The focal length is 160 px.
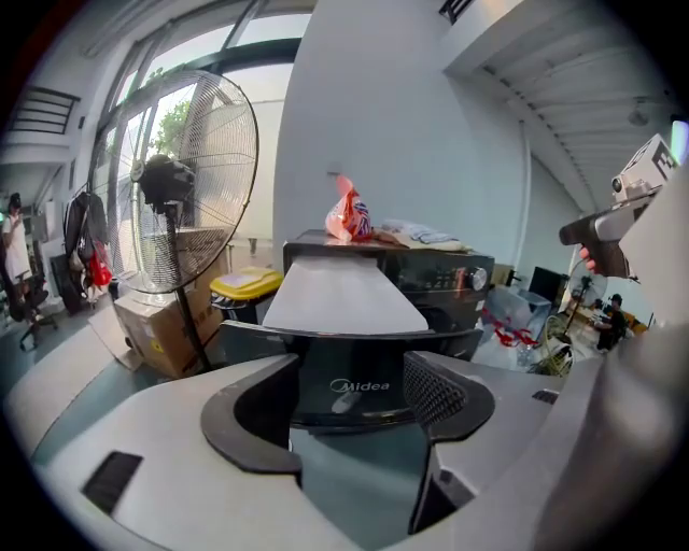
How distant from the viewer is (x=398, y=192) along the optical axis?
39.23 inches

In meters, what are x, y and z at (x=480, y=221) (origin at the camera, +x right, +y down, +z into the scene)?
(1.146, -0.469, 1.143)

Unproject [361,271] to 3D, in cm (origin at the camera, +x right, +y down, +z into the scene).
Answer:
(2.3, -0.6, 28.9)

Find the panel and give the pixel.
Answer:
(360, 382)

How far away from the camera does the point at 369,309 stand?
0.479 ft

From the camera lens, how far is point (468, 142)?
0.910 meters

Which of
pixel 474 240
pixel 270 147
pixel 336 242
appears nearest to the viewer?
pixel 336 242

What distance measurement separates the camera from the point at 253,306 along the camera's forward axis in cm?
73.2

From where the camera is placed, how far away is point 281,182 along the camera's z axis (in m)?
0.879

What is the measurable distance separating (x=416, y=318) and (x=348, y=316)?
6.3 centimetres

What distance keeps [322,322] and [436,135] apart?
146.3 centimetres

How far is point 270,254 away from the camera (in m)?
1.237

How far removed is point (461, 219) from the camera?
1.112 m

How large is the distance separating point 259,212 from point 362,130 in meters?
1.001

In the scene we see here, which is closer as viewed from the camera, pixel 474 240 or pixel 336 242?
pixel 336 242

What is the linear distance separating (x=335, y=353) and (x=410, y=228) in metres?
0.401

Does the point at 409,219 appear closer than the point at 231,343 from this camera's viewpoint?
No

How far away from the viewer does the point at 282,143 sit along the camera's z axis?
2.621 ft
